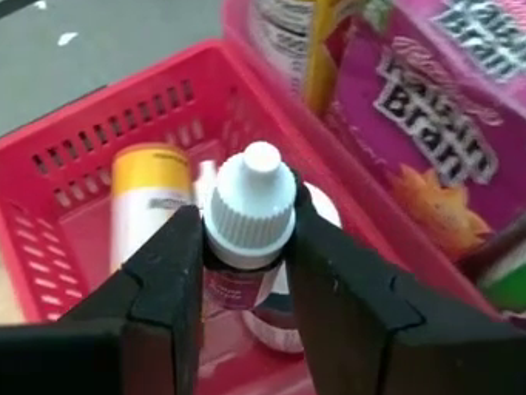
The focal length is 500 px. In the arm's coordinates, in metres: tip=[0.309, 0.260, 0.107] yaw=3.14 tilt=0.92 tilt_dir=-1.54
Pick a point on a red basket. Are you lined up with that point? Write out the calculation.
Red basket: pixel (70, 162)
Going straight down, the gripper lands at: (243, 223)
Error right in the picture ~ -0.067 m
Error up in the picture ~ 0.062 m
Picture right, in the arm's axes = (cos(yaw), sin(yaw)) = (cos(3.14), sin(3.14)) = (-1.000, 0.002)
Picture up, in the arm's axes = (-sin(yaw), cos(yaw)) = (-0.002, -1.000)
Move = error right * picture right + error up * picture up = -0.067 * (-1.000, 0.002) + 0.062 * (-0.002, -1.000) = (0.067, -0.062) m
Target = tip + move = (0.309, 0.260) + (0.067, -0.062) = (0.376, 0.198) m
Distance to move = sqrt(0.067**2 + (-0.062)**2) = 0.091 m
Lined up (within 0.02 m)? 0.091 >= 0.02, so no
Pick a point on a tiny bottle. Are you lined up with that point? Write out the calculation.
Tiny bottle: pixel (249, 216)
Going straight down, the gripper lands at: (243, 223)
Error right in the picture ~ 0.000 m
Error up in the picture ~ -0.008 m
Picture right, in the arm's axes = (cos(yaw), sin(yaw)) = (cos(3.14), sin(3.14)) = (-1.000, 0.002)
Picture up, in the arm's axes = (-sin(yaw), cos(yaw)) = (-0.002, -1.000)
Move = error right * picture right + error up * picture up = 0.000 * (-1.000, 0.002) + (-0.008) * (-0.002, -1.000) = (0.000, 0.008) m
Target = tip + move = (0.309, 0.260) + (0.000, 0.008) = (0.309, 0.268) m
Distance to move = sqrt(0.000**2 + 0.008**2) = 0.008 m
Lined up (within 0.02 m)? 0.008 < 0.02, so yes
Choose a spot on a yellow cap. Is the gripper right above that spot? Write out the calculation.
Yellow cap: pixel (144, 179)
Going straight down, the gripper lands at: (243, 223)
Error right in the picture ~ -0.034 m
Error up in the picture ~ 0.051 m
Picture right, in the arm's axes = (cos(yaw), sin(yaw)) = (cos(3.14), sin(3.14)) = (-1.000, 0.002)
Picture up, in the arm's axes = (-sin(yaw), cos(yaw)) = (-0.002, -1.000)
Move = error right * picture right + error up * picture up = -0.034 * (-1.000, 0.002) + 0.051 * (-0.002, -1.000) = (0.034, -0.051) m
Target = tip + move = (0.309, 0.260) + (0.034, -0.051) = (0.343, 0.209) m
Distance to move = sqrt(0.034**2 + (-0.051)**2) = 0.061 m
Lined up (within 0.02 m)? 0.061 >= 0.02, so no
